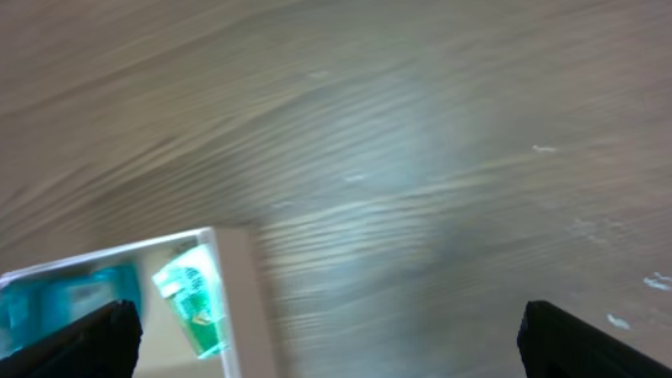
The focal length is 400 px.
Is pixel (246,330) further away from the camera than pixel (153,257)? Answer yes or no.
No
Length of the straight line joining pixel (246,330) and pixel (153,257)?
Close to 14.5 cm.
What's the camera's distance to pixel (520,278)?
I'd estimate 35.5 cm.
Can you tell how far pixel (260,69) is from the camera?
It's 40.6 cm away.
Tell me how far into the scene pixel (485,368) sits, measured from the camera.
It's roughly 35.4 cm from the lens.
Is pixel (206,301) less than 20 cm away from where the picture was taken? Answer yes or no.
No
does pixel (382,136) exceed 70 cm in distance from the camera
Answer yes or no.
No
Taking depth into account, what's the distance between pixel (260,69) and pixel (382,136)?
Approximately 14.4 cm.
